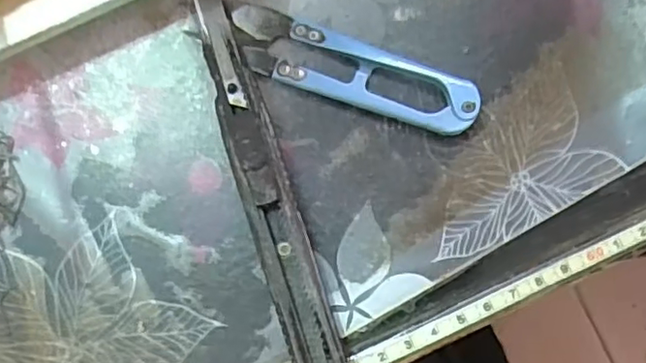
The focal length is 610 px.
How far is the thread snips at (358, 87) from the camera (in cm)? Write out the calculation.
Opposite edges: (233, 23), (479, 112)
True size ≈ 9.0 cm
Size in pixels = √((479 − 233)² + (112 − 23)²) = 262 px
Depth = focal length × true size / size in pixels = 610 × 9.0 / 262 = 21.0 cm
